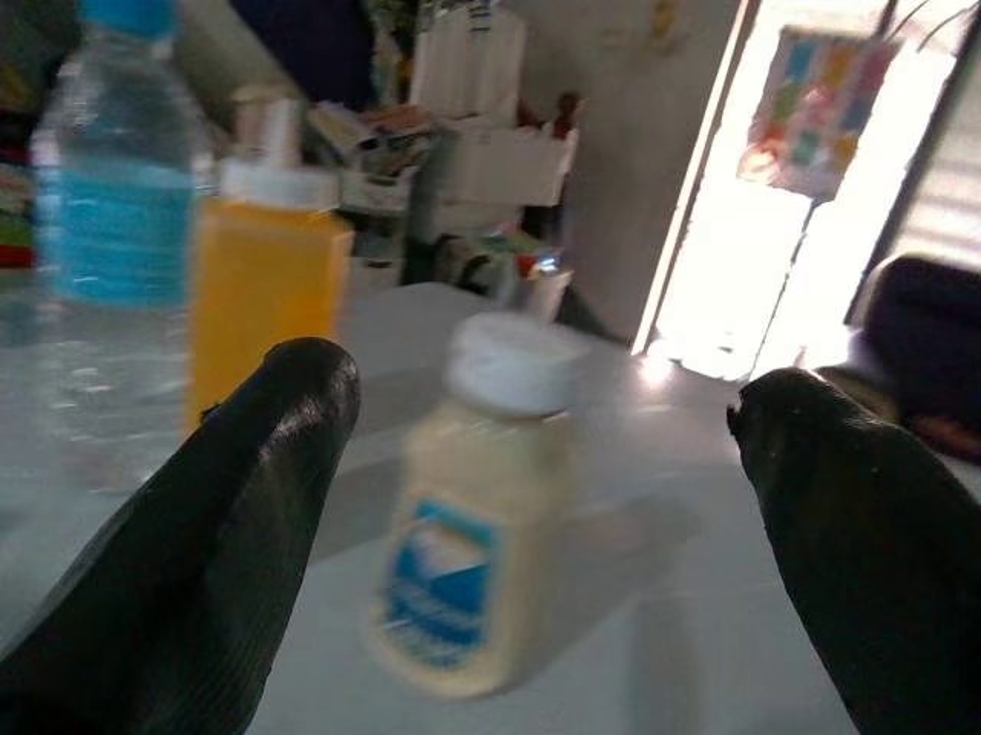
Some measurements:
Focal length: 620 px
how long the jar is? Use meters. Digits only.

0.138

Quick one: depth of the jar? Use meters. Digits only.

0.193

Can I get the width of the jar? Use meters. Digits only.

0.053

